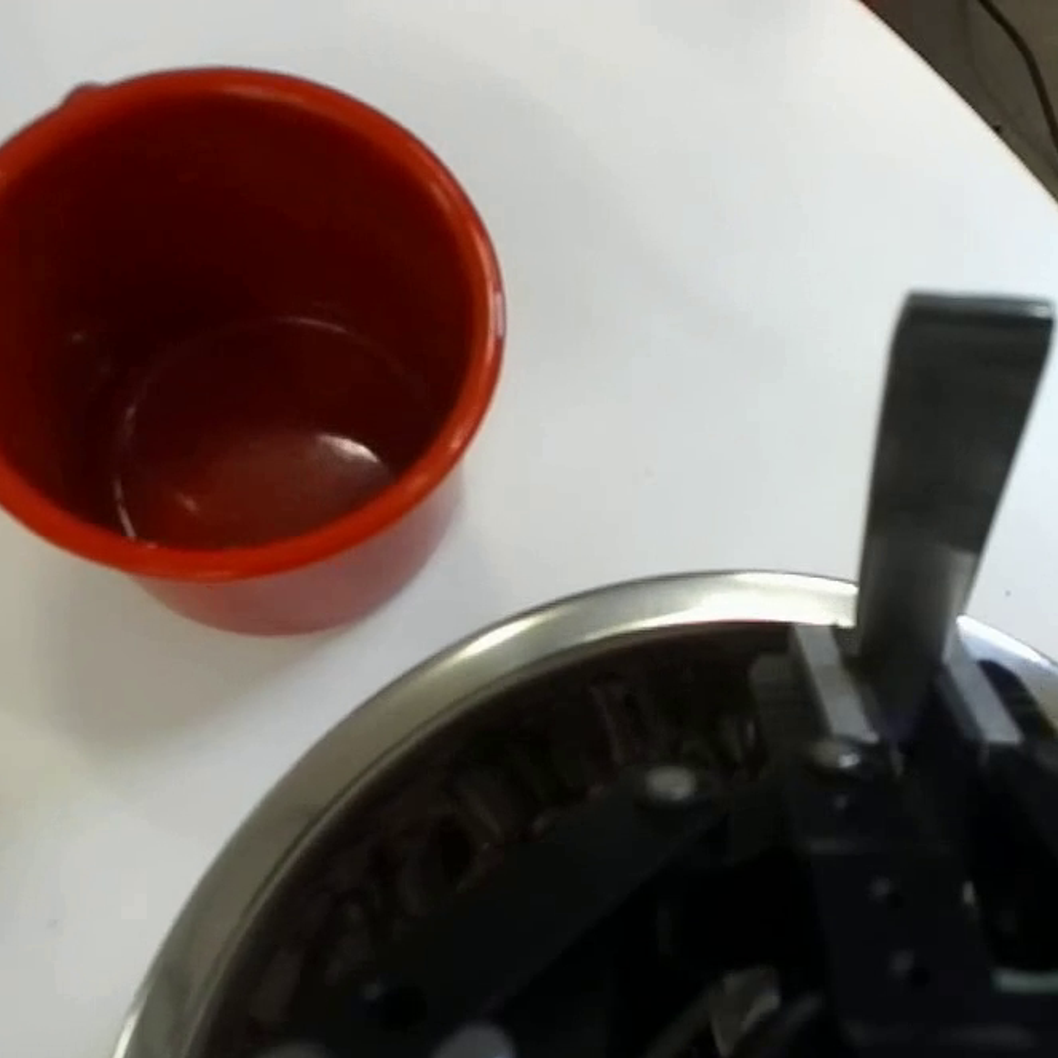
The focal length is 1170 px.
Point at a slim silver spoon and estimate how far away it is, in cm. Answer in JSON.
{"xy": [958, 425], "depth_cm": 13.0}
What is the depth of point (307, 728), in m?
0.257
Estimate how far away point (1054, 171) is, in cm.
134.9
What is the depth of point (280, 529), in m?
0.265
